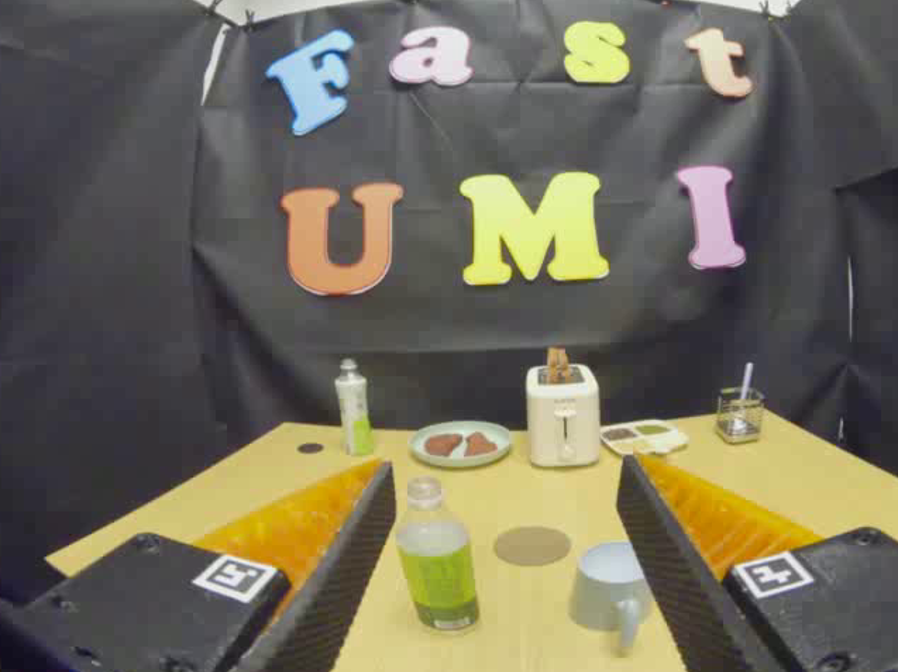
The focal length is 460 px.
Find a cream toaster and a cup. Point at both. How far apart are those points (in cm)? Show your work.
Cream toaster: pixel (563, 414), depth ≈ 74.0 cm
Cup: pixel (611, 589), depth ≈ 29.9 cm
Difference across the image ≈ 5.0 cm
Depth difference = 74.0 − 29.9 = 44.1 cm
Straight-line distance = √(difference across the image² + depth difference²) = √(5.0² + 44.1²) = 44.4 cm
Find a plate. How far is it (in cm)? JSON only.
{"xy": [460, 447], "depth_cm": 82.1}
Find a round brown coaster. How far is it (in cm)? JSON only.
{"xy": [534, 544], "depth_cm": 47.9}
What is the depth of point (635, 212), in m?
1.110
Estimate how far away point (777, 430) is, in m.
0.783
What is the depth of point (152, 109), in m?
0.811
